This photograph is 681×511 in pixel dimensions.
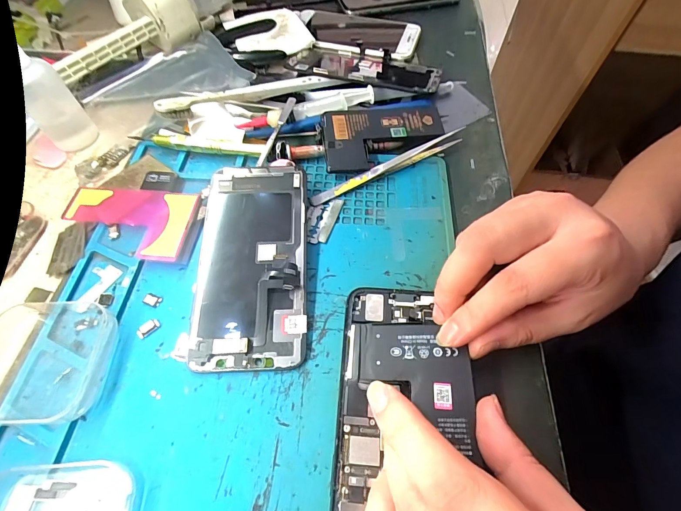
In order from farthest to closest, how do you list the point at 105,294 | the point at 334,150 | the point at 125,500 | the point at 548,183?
the point at 548,183
the point at 334,150
the point at 105,294
the point at 125,500

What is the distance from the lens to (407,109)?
11.17 inches

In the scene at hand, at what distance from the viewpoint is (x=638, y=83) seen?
107.3cm

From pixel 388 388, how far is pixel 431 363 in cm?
4.9

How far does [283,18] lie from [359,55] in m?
0.093

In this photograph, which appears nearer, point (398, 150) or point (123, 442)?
point (123, 442)

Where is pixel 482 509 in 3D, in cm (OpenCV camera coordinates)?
(4.3, 7.7, 10.5)

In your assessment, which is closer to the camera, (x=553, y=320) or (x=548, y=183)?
(x=553, y=320)

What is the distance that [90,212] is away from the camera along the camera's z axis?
0.242 metres

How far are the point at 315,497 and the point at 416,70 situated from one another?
1.123 ft

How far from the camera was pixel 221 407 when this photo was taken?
18.5 centimetres

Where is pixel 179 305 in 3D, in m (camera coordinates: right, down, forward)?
(-0.100, 0.031, 0.215)

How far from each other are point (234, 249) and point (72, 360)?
0.107m

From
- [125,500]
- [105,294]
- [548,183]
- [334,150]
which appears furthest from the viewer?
[548,183]

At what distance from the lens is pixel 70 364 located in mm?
192

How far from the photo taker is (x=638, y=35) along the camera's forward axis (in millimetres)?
566

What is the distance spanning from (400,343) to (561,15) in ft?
3.192

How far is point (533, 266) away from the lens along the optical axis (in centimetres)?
16.4

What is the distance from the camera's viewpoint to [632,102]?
1.116m

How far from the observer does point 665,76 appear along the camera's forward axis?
1061 millimetres

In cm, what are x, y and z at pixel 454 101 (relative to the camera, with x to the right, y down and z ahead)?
(10.5, -14.2, 31.7)

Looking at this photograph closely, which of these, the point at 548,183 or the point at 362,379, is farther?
the point at 548,183
